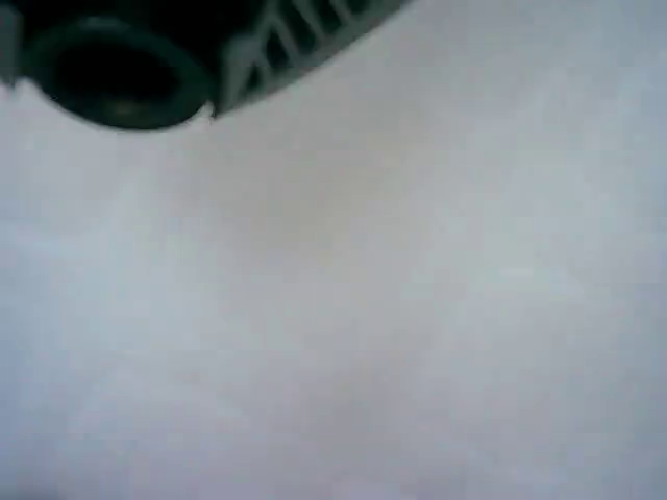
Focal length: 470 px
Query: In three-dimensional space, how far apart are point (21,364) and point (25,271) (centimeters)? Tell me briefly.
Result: 4.8 cm
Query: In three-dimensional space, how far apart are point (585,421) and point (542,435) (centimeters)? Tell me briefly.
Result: 2.3 cm
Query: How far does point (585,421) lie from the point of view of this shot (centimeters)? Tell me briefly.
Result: About 22.7 cm from the camera.
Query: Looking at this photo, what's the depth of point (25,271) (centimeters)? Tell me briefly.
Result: 24.3 cm.
